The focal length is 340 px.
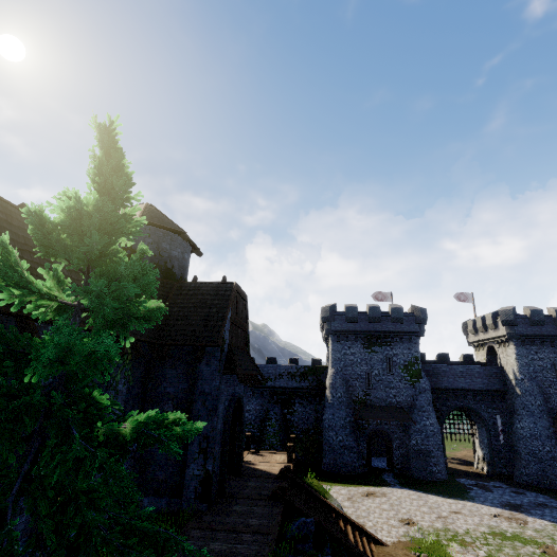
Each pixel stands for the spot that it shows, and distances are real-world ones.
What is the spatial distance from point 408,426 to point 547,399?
14.7 meters

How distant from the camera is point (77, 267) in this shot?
5752 millimetres

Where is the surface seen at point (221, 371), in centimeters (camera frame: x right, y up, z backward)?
(-234, -381, -1424)

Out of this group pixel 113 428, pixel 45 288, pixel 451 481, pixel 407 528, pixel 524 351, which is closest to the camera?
pixel 113 428

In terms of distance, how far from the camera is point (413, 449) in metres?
34.9

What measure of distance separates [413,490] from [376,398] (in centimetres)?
901

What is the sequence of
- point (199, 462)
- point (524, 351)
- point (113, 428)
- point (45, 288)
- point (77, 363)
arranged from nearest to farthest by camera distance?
point (77, 363)
point (113, 428)
point (45, 288)
point (199, 462)
point (524, 351)

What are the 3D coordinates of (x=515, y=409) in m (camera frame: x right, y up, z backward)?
(25.27, -13.90, -36.49)

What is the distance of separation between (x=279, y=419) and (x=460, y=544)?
22267mm

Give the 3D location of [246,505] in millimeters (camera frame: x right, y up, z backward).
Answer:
(-1224, -8651, -13366)

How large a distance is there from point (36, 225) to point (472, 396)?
147 feet

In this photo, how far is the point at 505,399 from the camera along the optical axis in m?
38.7

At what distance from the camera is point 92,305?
5.54 meters

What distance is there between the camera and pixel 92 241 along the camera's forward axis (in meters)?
5.57

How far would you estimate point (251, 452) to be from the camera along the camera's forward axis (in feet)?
74.8

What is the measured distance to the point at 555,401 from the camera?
3524cm

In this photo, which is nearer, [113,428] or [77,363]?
[77,363]

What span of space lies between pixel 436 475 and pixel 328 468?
34.2 feet

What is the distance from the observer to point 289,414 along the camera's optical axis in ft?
132

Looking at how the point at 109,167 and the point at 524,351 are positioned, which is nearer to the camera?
the point at 109,167

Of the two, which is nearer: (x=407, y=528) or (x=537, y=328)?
(x=407, y=528)

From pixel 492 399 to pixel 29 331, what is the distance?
4481 centimetres

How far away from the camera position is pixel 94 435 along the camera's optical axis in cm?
484
